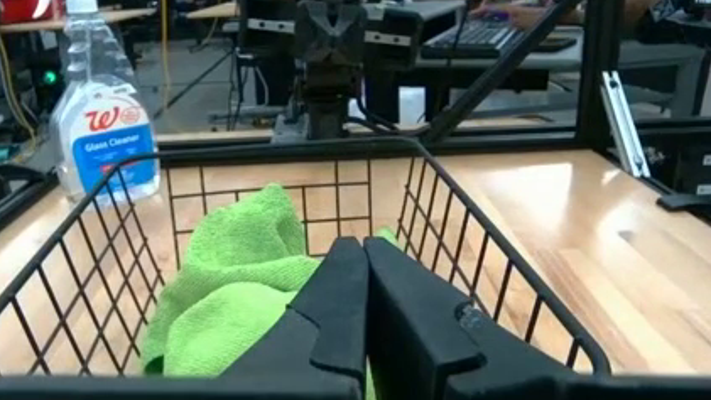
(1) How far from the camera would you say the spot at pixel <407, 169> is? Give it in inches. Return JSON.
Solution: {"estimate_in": 28.3}
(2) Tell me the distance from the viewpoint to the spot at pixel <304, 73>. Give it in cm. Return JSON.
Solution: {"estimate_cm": 60.0}
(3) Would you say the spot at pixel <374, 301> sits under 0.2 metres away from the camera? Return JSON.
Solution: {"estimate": true}
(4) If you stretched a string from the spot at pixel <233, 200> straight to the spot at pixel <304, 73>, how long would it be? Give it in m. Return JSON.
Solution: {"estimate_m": 0.174}
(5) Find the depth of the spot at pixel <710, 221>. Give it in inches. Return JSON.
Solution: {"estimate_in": 21.9}
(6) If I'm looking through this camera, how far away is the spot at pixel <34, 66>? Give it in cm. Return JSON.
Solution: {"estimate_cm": 422.1}
